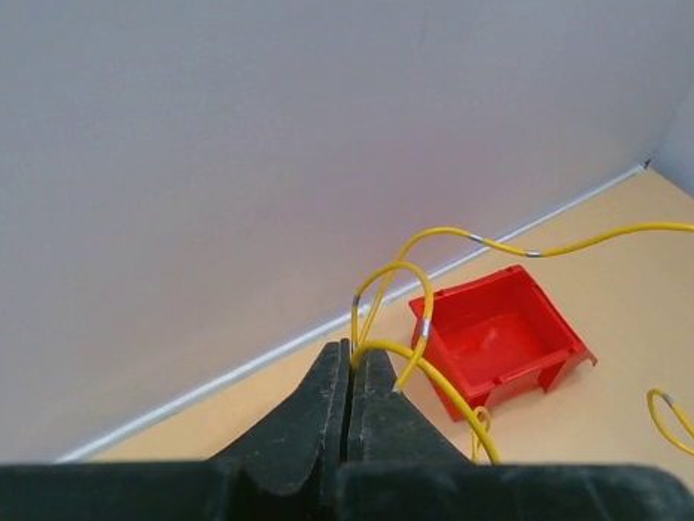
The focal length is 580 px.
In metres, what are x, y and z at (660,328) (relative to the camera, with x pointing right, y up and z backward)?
(0.380, -0.082, -0.681)

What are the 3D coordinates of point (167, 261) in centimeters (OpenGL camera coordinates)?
(-13.9, -0.1, -46.1)

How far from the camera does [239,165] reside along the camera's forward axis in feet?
1.442

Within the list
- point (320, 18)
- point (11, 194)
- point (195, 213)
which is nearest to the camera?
point (11, 194)

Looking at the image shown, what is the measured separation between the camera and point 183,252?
466 millimetres

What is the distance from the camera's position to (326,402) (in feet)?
0.330

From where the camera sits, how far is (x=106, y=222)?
1.333ft

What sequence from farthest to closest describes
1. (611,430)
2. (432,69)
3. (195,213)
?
(611,430) → (432,69) → (195,213)

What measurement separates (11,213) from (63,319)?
106 millimetres

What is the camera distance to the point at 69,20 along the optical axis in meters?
0.312

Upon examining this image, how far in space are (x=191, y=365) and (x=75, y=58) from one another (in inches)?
12.56

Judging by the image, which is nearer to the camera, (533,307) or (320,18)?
(320,18)

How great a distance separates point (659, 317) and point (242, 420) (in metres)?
0.509

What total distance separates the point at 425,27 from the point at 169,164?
0.720 ft

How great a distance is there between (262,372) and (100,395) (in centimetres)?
15.9

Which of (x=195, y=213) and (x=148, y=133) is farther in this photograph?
(x=195, y=213)

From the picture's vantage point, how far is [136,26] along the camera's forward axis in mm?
333

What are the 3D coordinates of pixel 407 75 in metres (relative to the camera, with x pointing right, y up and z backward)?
(0.049, 0.150, -0.478)

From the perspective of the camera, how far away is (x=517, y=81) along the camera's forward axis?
1.856 ft

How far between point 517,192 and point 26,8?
559 mm

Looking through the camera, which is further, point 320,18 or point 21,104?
point 320,18

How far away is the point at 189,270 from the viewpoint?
481 mm

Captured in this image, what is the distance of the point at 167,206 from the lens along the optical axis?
42.7 cm
